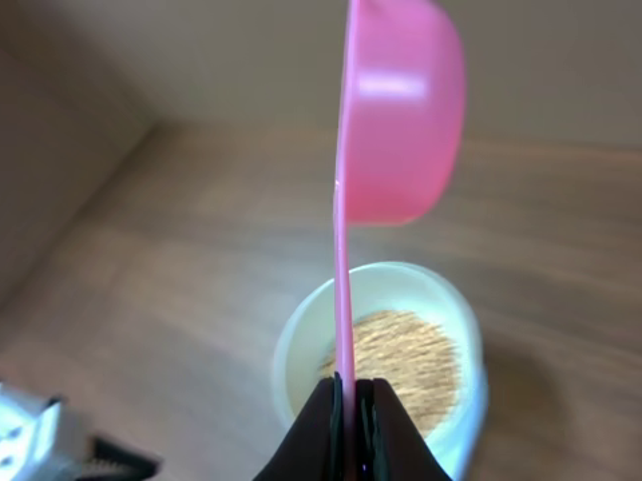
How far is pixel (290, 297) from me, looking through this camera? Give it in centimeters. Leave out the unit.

55.0

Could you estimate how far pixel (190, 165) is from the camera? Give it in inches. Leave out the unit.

32.9

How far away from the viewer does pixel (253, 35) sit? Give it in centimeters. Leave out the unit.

60.6

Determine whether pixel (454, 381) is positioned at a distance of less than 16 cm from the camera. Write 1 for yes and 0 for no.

0

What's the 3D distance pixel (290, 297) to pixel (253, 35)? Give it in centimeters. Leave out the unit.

36.4

